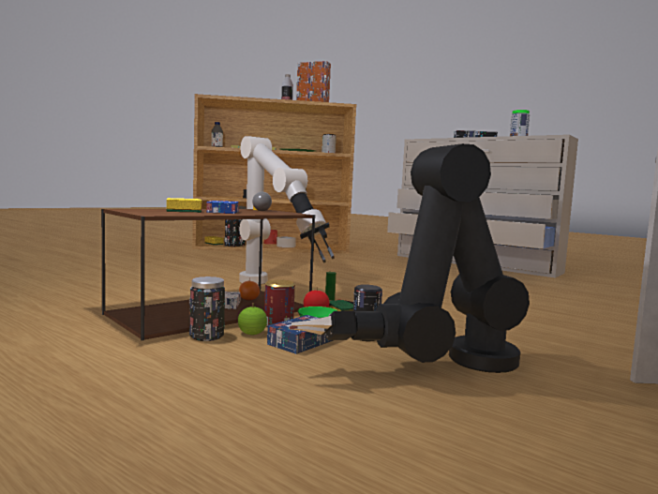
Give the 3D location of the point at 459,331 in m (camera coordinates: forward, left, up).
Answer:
(1.250, -0.333, -0.215)

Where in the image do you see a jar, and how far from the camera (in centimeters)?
[207, 308], 105.7 centimeters

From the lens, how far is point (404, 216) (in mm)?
2382

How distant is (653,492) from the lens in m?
0.60

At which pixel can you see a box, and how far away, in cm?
(293,337), 101.9 cm

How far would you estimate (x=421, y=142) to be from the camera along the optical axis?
2477 millimetres

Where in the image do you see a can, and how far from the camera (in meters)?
(279, 301), 1.176 meters

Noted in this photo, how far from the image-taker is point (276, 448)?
65.4cm

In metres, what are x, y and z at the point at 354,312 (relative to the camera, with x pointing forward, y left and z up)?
(0.904, -0.048, -0.122)

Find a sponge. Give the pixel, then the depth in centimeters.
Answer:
(184, 205), 121.3 centimeters

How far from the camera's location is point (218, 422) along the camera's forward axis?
0.72 meters

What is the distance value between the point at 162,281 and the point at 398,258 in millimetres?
1265

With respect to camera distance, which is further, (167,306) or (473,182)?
(167,306)

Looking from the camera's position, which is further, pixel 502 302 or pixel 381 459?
pixel 502 302

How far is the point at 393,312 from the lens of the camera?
91.2 centimetres

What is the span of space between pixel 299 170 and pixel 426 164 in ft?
2.11

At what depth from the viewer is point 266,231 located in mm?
1694

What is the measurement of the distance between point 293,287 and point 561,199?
4.734ft

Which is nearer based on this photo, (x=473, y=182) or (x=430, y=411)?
(x=430, y=411)

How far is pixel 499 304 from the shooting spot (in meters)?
0.96

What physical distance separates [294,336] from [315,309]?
0.925 ft
